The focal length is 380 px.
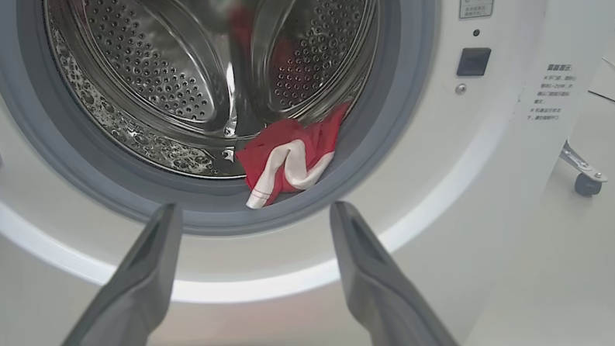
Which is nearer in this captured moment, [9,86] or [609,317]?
[9,86]

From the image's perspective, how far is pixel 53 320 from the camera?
0.354 metres

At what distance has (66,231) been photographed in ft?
1.041

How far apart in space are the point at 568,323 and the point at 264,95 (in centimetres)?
61.3

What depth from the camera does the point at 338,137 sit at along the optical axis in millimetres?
344

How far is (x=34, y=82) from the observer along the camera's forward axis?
244 millimetres

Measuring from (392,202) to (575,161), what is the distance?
85.0 cm

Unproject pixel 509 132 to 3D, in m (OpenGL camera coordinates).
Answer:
(0.154, 0.032, -0.313)

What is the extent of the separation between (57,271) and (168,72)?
0.342m

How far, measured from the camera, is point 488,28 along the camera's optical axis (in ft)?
0.912

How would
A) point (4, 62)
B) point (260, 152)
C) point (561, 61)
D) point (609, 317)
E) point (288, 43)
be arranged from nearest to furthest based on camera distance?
point (4, 62) < point (561, 61) < point (260, 152) < point (288, 43) < point (609, 317)

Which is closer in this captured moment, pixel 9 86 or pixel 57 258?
pixel 9 86

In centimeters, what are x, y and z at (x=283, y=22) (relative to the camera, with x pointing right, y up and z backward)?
(-3.2, 21.2, -52.5)

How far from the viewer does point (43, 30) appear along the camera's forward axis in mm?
256

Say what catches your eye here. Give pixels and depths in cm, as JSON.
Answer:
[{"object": "white washing machine", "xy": [527, 202], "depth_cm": 36.2}]

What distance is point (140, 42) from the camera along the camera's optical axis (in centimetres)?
51.7

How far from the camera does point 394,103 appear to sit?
0.298 metres

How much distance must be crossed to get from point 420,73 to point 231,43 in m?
0.336
